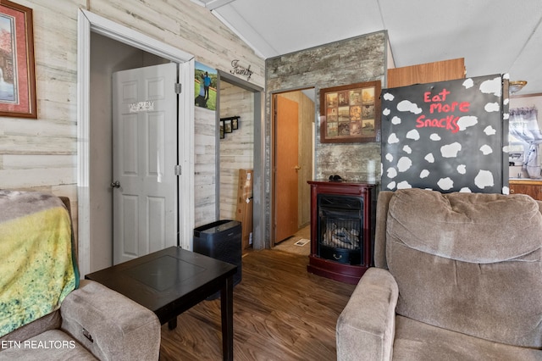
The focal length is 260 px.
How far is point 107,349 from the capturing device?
96 cm

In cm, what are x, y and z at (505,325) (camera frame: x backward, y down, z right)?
(-111, 61, 98)

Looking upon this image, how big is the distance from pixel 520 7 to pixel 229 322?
349 cm

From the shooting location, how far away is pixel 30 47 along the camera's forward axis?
1.52 m

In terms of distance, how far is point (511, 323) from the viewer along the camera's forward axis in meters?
1.10

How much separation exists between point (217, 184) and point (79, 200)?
1317 mm

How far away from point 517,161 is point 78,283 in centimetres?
622

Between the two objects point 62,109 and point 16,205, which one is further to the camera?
point 62,109

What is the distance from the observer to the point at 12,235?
1100mm

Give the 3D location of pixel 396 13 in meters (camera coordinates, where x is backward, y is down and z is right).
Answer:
(-2.52, -1.59, 1.20)

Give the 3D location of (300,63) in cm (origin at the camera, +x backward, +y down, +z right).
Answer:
(-343, -151, 38)

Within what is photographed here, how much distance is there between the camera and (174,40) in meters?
2.36

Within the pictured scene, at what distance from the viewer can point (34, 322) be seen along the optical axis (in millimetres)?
1123

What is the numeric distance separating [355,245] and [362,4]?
231cm

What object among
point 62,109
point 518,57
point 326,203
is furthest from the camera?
point 518,57

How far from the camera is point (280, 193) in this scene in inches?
152

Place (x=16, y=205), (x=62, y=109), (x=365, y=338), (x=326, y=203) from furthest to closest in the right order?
(x=326, y=203), (x=62, y=109), (x=16, y=205), (x=365, y=338)

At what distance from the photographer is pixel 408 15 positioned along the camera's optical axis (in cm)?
254

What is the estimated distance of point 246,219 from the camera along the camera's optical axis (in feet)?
12.1

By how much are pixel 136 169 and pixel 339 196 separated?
6.77 feet

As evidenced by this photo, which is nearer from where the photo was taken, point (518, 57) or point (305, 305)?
point (305, 305)

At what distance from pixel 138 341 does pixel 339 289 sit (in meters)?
1.98

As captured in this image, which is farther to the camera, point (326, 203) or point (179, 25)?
point (326, 203)
